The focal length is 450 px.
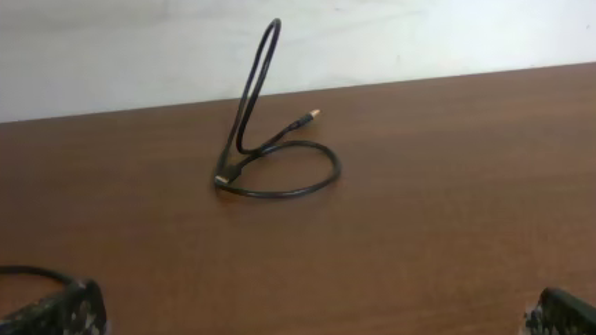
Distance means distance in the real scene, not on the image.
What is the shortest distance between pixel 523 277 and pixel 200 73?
18.47 inches

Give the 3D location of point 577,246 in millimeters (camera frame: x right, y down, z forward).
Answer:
(208, 59, 321)

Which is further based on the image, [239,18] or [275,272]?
[239,18]

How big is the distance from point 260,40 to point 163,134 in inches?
6.80

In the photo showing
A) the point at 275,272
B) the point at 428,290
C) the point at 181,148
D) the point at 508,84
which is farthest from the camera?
the point at 508,84

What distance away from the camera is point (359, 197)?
40.2 cm

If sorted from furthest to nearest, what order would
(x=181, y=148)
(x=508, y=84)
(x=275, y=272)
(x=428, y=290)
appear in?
(x=508, y=84) > (x=181, y=148) > (x=275, y=272) > (x=428, y=290)

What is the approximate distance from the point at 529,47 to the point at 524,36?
0.060ft

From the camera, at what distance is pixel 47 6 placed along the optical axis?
565mm

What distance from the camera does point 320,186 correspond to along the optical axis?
16.65 inches

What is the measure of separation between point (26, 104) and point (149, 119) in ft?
0.597

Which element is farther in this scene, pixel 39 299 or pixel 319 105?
pixel 319 105

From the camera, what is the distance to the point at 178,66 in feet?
1.993

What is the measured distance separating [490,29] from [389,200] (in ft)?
1.094

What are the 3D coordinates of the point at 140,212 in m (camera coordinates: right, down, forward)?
(-0.145, 0.042, 0.425)

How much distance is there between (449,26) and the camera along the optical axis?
0.576 meters

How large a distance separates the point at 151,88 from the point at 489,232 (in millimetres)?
475

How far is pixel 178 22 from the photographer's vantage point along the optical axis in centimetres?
57.6

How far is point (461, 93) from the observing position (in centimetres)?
56.2

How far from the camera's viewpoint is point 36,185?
48.9 cm

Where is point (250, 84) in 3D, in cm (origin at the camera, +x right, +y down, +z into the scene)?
(-6.4, -11.3, 61.0)

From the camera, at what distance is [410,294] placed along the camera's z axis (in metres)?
0.305
